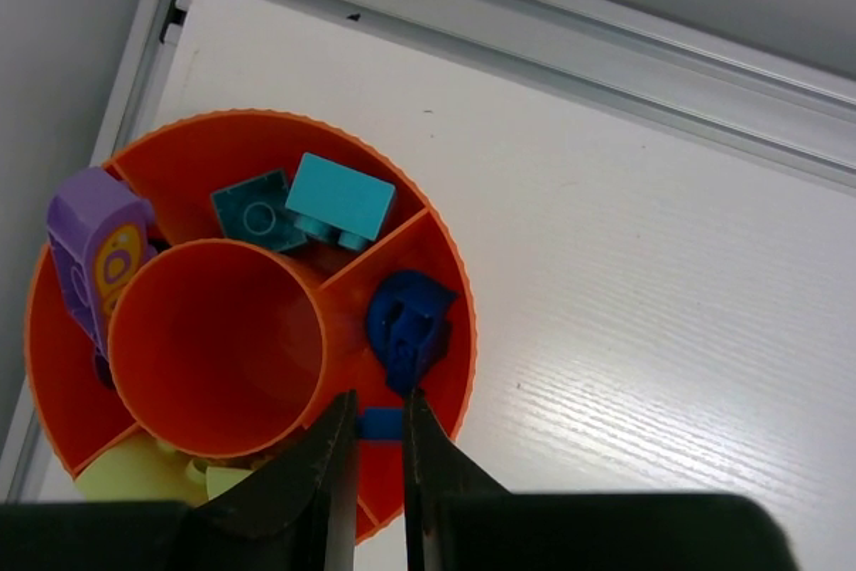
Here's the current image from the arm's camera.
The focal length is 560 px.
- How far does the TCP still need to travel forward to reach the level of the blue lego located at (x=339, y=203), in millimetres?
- About 65 millimetres.
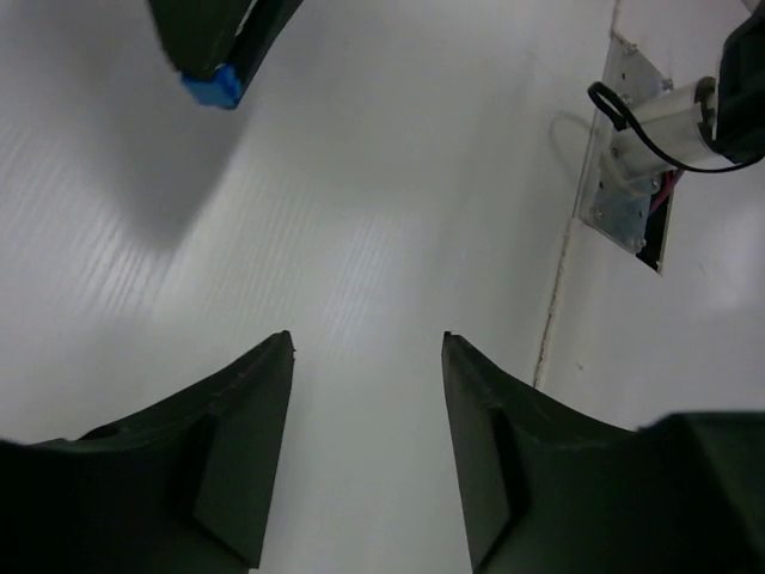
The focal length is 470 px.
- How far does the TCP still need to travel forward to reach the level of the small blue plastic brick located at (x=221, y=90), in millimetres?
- About 34 millimetres.
